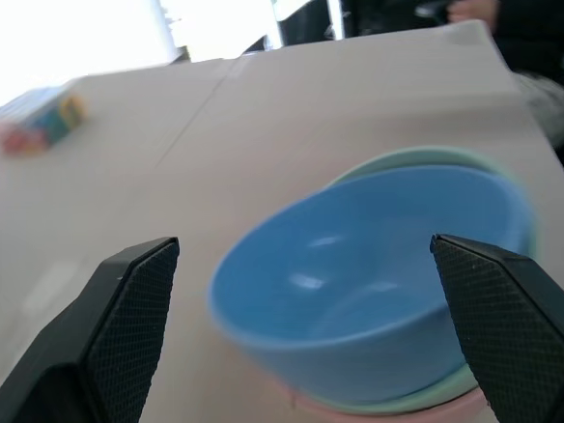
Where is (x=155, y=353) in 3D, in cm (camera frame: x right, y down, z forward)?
(-2.7, 3.1, 8.1)

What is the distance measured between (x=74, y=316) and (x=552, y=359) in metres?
0.08

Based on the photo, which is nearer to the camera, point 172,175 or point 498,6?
point 172,175

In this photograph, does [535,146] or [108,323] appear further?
[535,146]

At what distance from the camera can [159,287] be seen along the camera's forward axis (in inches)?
3.39

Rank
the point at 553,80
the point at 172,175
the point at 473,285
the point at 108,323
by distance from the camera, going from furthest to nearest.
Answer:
the point at 553,80 > the point at 172,175 > the point at 473,285 > the point at 108,323

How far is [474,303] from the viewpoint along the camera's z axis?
84mm

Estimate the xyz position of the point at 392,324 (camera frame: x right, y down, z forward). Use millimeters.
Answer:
(33, 34, 114)

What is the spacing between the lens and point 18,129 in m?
0.58

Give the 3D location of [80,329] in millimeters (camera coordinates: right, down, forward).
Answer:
(-32, 19, 59)

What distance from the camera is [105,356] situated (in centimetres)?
6.0

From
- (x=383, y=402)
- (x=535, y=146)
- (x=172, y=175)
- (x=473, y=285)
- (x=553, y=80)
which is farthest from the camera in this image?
(x=553, y=80)

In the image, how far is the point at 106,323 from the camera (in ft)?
0.20

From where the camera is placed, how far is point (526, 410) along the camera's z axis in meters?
0.07

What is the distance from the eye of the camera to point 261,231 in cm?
22.2

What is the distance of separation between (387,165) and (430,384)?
0.568ft

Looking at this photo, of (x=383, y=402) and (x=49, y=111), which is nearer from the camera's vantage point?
(x=383, y=402)

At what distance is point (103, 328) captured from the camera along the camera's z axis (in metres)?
0.06

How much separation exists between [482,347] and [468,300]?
0.01 meters

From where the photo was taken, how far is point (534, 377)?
0.07 m

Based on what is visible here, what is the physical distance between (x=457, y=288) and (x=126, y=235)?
316mm
